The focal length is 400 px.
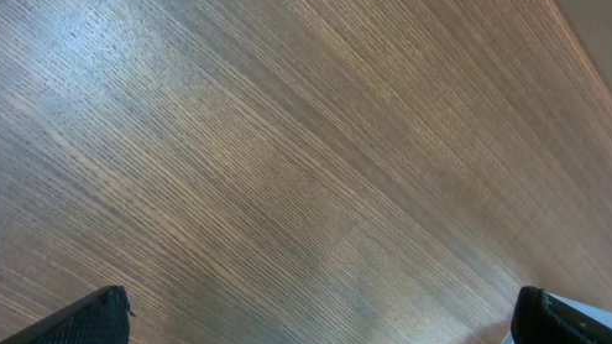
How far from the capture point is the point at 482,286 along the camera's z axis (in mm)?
363

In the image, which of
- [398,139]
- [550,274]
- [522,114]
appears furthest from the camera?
[550,274]

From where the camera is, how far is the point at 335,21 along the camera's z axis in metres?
0.300

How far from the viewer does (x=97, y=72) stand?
0.839 ft

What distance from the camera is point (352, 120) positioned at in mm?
311

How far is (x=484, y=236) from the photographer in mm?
359

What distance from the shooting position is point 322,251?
12.28 inches

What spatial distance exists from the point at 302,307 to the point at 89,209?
0.164m

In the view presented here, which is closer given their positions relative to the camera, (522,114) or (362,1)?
(362,1)

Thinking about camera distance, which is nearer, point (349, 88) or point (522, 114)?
point (349, 88)

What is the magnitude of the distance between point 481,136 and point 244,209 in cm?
21.7

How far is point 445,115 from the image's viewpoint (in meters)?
0.337

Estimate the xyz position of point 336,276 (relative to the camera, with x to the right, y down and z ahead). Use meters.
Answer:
(0.025, 0.082, 0.318)

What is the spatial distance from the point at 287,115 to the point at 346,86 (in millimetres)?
53

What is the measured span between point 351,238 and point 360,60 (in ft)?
0.459

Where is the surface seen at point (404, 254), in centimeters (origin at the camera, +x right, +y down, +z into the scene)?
(8.3, 6.9, 33.5)

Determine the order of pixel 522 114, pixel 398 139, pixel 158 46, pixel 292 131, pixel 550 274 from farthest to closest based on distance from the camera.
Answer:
1. pixel 550 274
2. pixel 522 114
3. pixel 398 139
4. pixel 292 131
5. pixel 158 46

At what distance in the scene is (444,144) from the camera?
33.8cm

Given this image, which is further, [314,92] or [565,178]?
[565,178]

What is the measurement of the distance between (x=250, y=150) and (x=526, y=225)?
272 millimetres

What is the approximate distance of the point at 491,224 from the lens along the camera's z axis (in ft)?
1.183

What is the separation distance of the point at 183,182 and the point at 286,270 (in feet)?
0.326

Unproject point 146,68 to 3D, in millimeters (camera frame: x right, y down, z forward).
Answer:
(-103, -67, 264)
